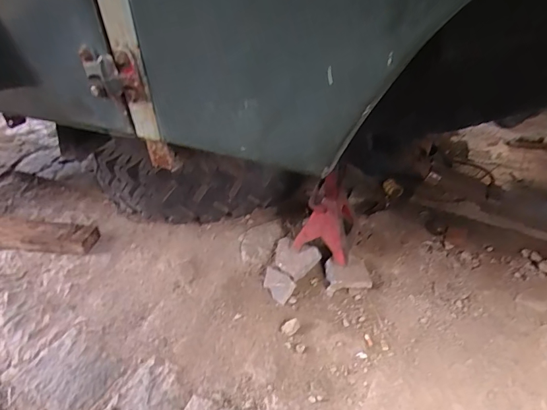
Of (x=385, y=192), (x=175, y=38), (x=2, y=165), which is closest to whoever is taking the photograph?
(x=175, y=38)

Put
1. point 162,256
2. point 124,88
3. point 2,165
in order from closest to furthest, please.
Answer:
point 124,88
point 162,256
point 2,165

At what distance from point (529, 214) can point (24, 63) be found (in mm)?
976

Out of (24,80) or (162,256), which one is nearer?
(24,80)

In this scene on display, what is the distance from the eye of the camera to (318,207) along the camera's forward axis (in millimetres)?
1080

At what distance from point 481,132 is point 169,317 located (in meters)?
1.391

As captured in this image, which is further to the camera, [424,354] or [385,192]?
[385,192]

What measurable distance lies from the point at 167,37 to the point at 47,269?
3.408 ft

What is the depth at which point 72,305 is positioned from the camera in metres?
1.076

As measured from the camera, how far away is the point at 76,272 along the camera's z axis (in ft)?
3.832

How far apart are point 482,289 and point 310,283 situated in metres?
0.425

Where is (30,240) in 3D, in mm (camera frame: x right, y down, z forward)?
(-722, 107, 1224)

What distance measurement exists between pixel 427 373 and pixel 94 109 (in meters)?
0.816

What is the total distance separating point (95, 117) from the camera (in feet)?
1.964

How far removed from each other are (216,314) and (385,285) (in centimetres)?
43.9

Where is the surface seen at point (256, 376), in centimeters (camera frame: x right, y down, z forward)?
(-3.8, 37.5, 90.1)

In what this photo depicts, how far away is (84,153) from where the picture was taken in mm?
848

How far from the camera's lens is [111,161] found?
1.220m

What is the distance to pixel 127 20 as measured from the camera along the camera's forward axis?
0.462 m

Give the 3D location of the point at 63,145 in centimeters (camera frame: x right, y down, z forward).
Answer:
(-43.1, -12.3, 84.5)

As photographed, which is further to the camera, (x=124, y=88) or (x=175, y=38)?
(x=124, y=88)

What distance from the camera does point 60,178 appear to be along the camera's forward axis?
4.907 feet

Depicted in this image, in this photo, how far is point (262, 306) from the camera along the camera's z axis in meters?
1.095
